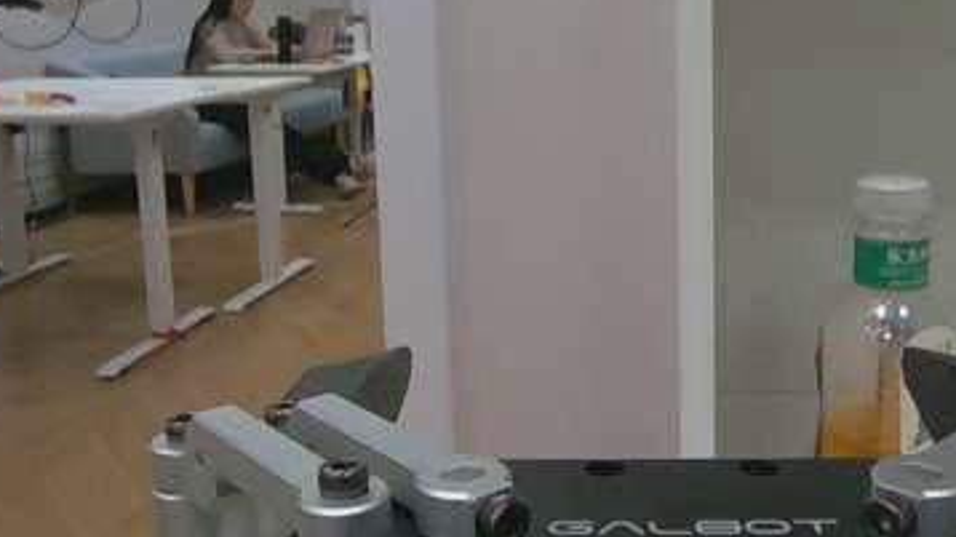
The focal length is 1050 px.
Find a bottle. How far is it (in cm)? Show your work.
Location: (887, 311)
Opposite edges: (834, 312), (943, 323)
Span in the image = sqrt((943 - 834)**2 + (323 - 312)**2) = 110 px
Physical span ~ 5.8 cm
Distance from the camera = focal length * physical span / span in the image = 1050 * 5.8 / 110 = 55.4 cm
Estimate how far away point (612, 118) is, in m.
0.79
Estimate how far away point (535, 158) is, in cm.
80.7
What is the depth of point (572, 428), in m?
0.84
